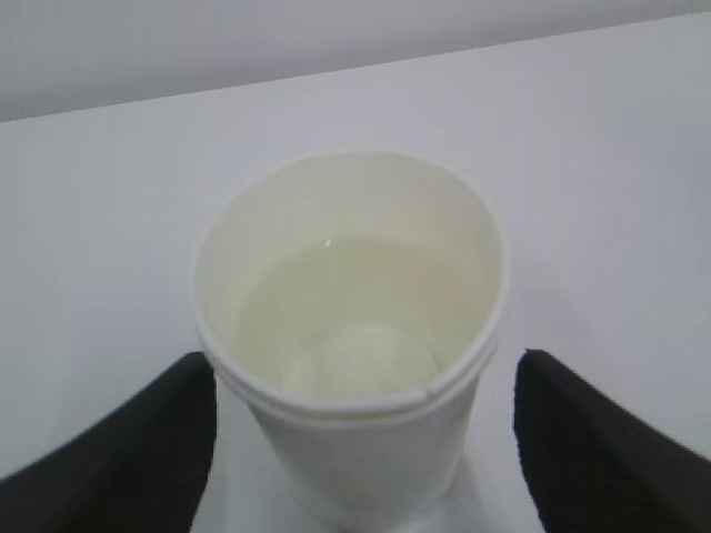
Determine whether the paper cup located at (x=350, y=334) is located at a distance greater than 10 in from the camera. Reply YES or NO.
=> NO
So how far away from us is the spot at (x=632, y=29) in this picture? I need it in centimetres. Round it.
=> 40 cm
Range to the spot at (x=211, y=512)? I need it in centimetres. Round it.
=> 16 cm
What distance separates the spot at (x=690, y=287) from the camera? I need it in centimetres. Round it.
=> 21 cm
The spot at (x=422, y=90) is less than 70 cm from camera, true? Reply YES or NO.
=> YES
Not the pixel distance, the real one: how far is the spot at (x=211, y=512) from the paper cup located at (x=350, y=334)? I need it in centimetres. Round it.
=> 8 cm
